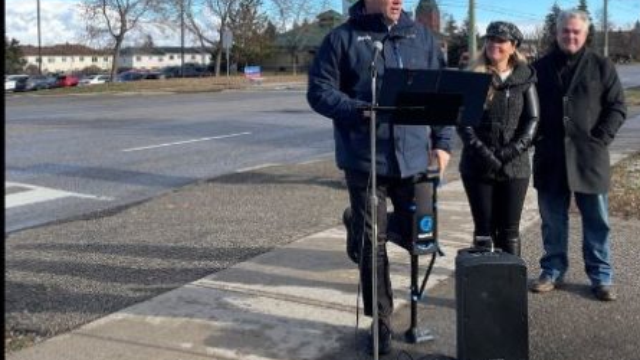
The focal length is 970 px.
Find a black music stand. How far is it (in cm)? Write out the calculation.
Position in the image: (429, 110)
Opposite edges: (414, 343), (435, 69)
Size in the image = sqrt((435 - 414)^2 + (343 - 69)^2) = 275 px
True size: about 130.6 cm
Depth = focal length * true size / size in the image = 970 * 130.6 / 275 = 460.7 cm
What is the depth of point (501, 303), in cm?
470.2
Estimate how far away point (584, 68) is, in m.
5.971
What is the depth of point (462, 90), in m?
4.675
